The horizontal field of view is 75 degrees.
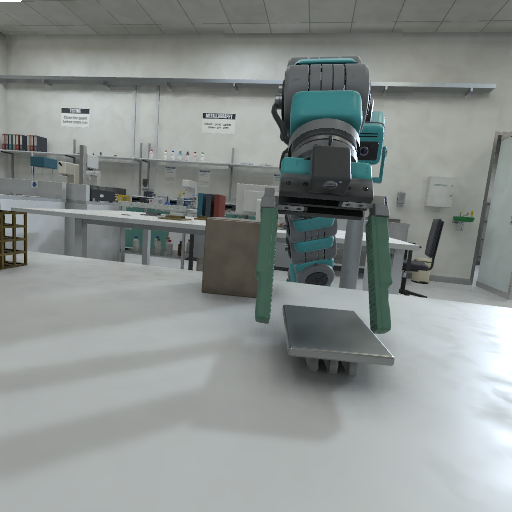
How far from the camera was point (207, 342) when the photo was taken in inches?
9.37

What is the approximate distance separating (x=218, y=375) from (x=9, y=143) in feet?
25.936

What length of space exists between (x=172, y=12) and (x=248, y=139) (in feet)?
7.144

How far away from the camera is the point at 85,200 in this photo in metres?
3.255

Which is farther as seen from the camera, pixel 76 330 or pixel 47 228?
pixel 47 228

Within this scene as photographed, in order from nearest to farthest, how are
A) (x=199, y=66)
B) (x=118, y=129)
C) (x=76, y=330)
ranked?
(x=76, y=330)
(x=199, y=66)
(x=118, y=129)

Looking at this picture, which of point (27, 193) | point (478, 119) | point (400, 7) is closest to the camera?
point (27, 193)

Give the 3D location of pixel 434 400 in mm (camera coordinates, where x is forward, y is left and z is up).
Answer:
(185, -100, -81)

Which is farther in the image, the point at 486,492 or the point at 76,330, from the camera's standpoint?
the point at 76,330

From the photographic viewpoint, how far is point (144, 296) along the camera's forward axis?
341 mm

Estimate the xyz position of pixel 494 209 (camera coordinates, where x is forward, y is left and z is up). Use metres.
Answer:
(4.979, -3.583, 0.699)

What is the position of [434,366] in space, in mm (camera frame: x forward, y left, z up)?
(230, -124, -77)

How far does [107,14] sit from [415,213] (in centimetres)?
590.3

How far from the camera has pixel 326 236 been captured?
71.6 centimetres

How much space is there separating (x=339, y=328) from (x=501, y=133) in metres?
6.354

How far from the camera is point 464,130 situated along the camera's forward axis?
16.812ft

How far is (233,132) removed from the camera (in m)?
5.746

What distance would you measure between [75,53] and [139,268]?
24.410 ft

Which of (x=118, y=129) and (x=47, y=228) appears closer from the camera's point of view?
(x=47, y=228)

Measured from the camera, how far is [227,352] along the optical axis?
0.224 metres

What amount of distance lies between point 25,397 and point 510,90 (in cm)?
669.5

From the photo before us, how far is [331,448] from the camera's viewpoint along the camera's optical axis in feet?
0.457

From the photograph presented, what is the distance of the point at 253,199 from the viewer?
3.472 meters
